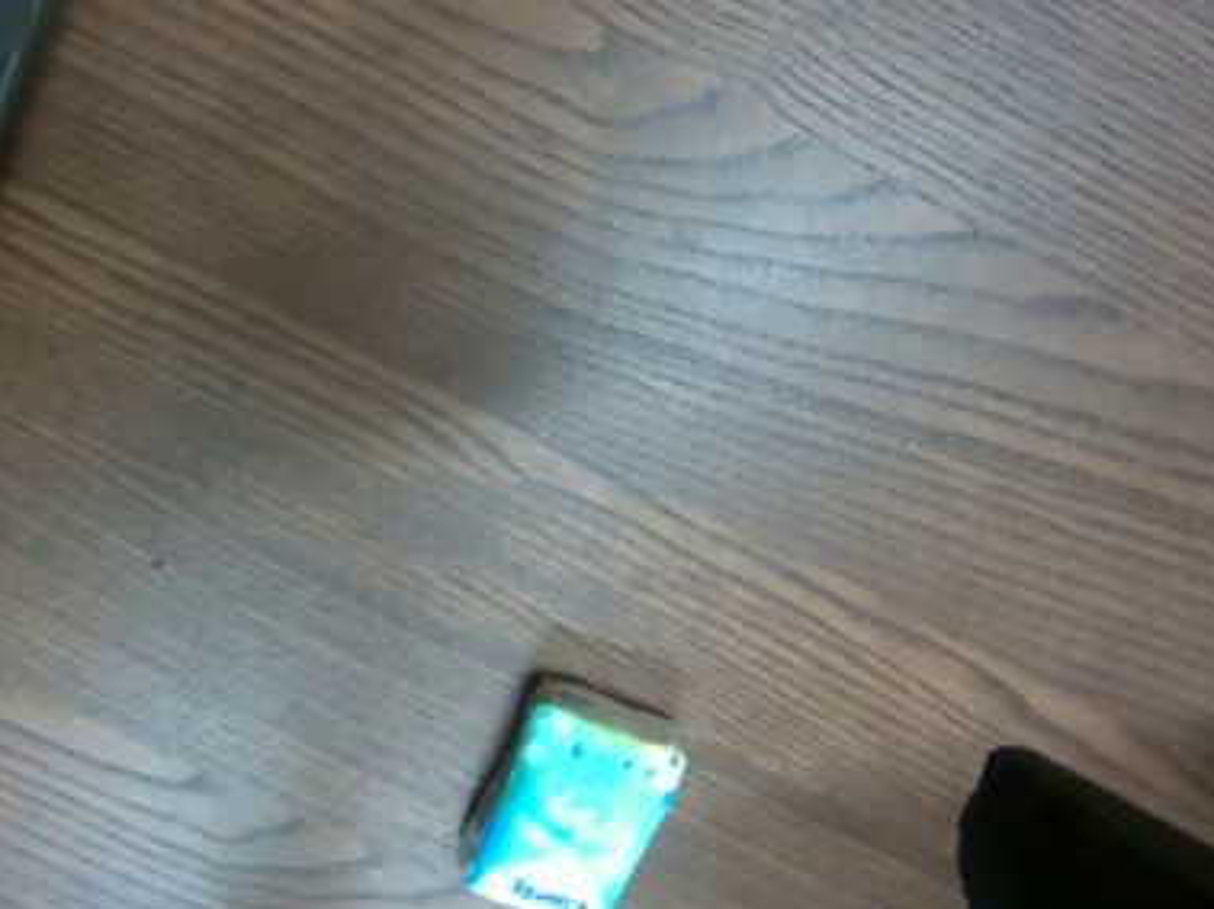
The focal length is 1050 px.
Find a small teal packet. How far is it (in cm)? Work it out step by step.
Location: (576, 804)
Edge pixels: (498, 770), (648, 843)
Apparent size = sqrt((648 - 498)^2 + (843 - 770)^2) = 167 px
Actual size: about 5.5 cm
Distance from the camera = focal length * actual size / apparent size = 1050 * 5.5 / 167 = 34.6 cm
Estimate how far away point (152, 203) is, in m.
0.325
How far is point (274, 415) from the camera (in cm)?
33.9
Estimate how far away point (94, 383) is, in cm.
33.7
